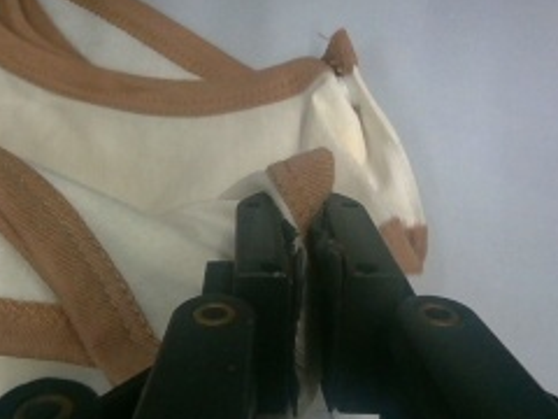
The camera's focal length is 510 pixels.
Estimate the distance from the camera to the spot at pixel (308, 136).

14 cm

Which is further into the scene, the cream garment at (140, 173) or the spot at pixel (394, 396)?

the cream garment at (140, 173)

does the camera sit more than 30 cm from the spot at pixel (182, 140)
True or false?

false

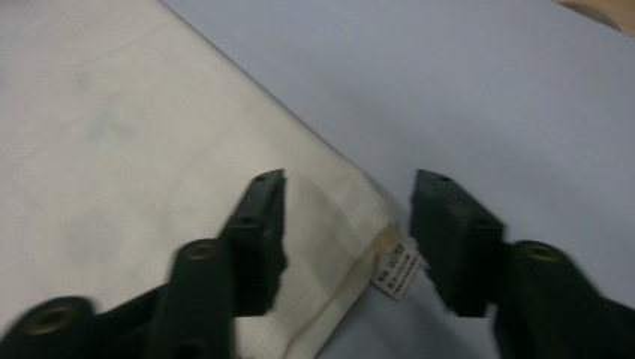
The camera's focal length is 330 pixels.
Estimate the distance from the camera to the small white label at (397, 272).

12 cm

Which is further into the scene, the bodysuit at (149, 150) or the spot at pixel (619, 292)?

the bodysuit at (149, 150)

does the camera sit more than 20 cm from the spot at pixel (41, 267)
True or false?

false

